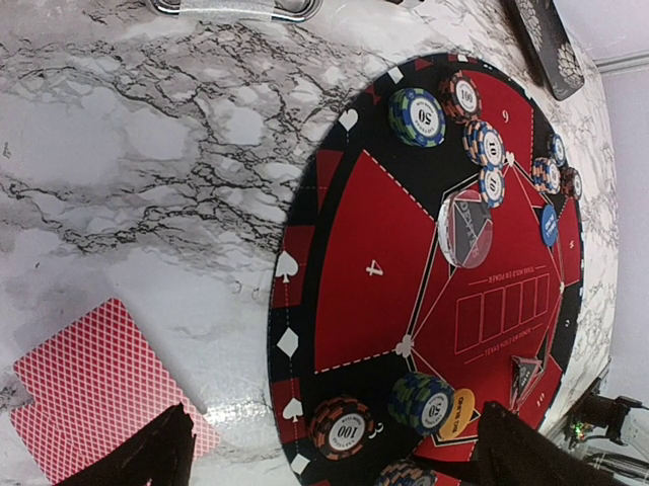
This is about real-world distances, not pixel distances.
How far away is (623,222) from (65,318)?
920 millimetres

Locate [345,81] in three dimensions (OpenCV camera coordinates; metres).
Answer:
(0.009, -0.105, 0.196)

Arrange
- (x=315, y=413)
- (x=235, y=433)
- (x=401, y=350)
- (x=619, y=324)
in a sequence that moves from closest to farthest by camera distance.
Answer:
1. (x=235, y=433)
2. (x=315, y=413)
3. (x=401, y=350)
4. (x=619, y=324)

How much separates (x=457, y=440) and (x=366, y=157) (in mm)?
261

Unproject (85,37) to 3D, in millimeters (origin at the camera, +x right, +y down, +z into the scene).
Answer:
(-122, -106, 118)

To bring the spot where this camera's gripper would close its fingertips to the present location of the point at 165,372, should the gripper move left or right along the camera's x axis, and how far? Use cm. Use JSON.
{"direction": "left", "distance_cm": 7.4}

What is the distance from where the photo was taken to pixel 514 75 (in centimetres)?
31.1

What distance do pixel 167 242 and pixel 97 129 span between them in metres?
0.07

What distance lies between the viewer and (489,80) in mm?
277

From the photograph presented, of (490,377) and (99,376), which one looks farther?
(490,377)

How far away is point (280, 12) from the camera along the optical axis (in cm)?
16.0

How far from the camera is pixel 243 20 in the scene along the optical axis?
16.0 cm

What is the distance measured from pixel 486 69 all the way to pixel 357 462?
35.5 cm

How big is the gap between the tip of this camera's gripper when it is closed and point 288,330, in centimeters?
9.1

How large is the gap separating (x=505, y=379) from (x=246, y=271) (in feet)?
0.94

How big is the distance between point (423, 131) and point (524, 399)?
335 millimetres

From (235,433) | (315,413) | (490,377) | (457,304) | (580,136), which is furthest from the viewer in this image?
(580,136)

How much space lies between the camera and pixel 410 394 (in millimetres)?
208

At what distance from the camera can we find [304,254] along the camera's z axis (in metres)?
0.18

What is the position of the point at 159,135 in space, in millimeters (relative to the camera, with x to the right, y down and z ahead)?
(-82, -55, 144)

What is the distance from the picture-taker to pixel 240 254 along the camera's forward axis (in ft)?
0.55

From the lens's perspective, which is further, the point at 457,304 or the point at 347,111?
the point at 457,304

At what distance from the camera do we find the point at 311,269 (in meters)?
0.19

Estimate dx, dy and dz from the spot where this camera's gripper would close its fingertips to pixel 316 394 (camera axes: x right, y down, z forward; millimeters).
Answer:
(-9, 32, 98)

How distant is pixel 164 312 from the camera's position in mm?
149

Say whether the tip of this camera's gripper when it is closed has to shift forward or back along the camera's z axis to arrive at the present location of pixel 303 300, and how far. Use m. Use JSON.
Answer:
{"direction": "forward", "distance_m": 0.092}

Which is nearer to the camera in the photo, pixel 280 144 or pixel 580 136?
pixel 280 144
